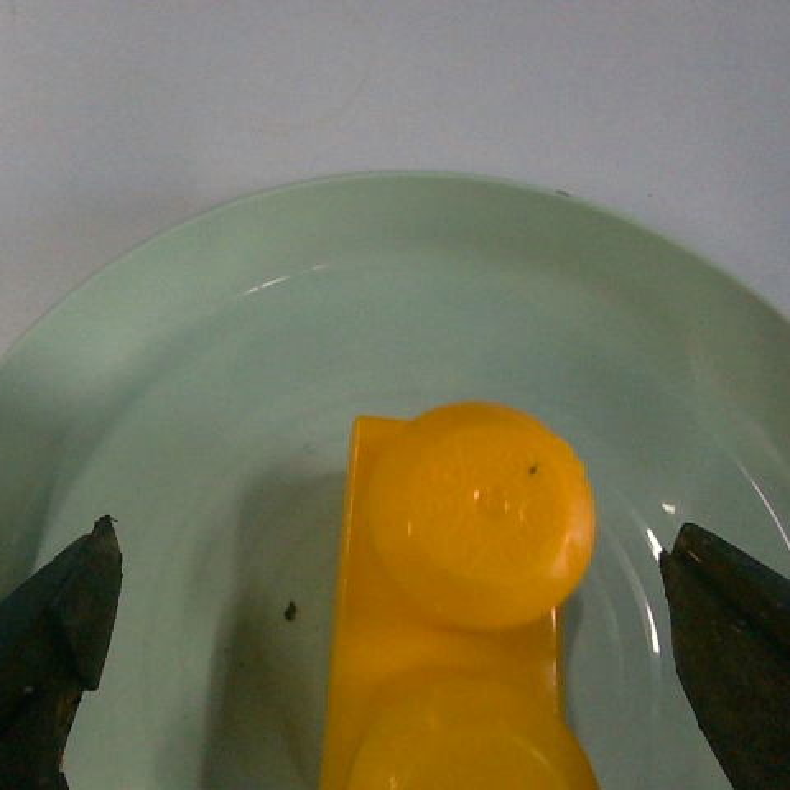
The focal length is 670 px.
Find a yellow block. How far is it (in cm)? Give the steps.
Position in the image: (456, 611)
Endpoints: (336, 595), (568, 595)
Size in the image = 568 - 336 = 232 px
Actual size ≈ 2.8 cm
Depth = focal length * actual size / size in the image = 670 * 2.8 / 232 = 8.1 cm
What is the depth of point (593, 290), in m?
0.137
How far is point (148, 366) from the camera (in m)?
0.132
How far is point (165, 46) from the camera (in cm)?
17.3
